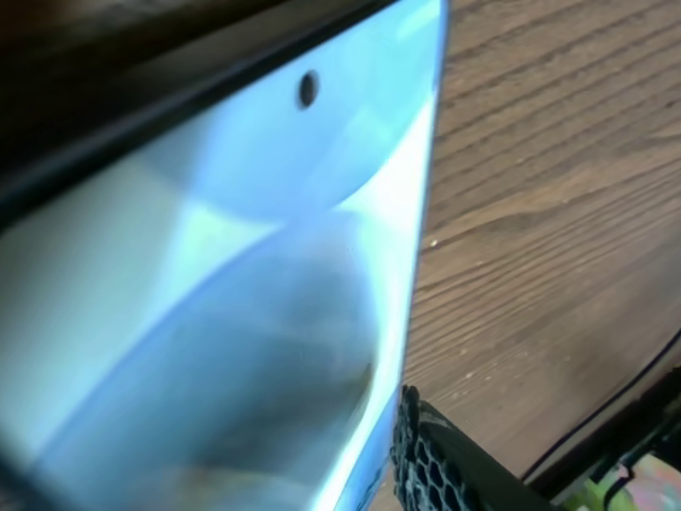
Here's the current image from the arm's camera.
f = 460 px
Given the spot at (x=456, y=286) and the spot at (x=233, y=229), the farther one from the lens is the spot at (x=456, y=286).
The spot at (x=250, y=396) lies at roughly 8.6 centimeters from the camera.
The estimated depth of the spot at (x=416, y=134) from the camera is 8.2 centimeters.
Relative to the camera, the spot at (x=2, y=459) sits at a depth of 6.5 centimeters.
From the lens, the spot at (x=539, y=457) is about 38.0 centimeters away.
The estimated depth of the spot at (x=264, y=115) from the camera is 5.9 centimeters.
